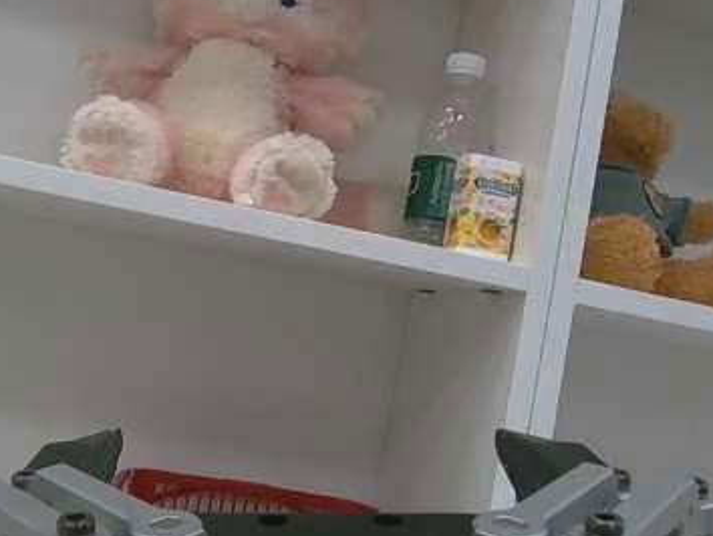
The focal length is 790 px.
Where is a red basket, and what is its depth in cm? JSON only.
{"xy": [172, 490], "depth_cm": 72.9}
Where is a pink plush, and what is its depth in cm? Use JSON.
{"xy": [230, 111], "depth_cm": 62.2}
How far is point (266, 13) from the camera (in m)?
0.655
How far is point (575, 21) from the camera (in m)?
0.569
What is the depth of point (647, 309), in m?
0.572
